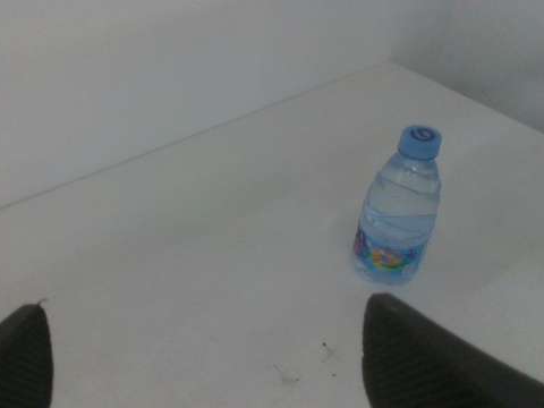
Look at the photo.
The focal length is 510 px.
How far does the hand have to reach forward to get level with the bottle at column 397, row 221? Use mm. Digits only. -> 313
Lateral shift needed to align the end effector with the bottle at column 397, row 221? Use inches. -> 7.0 right
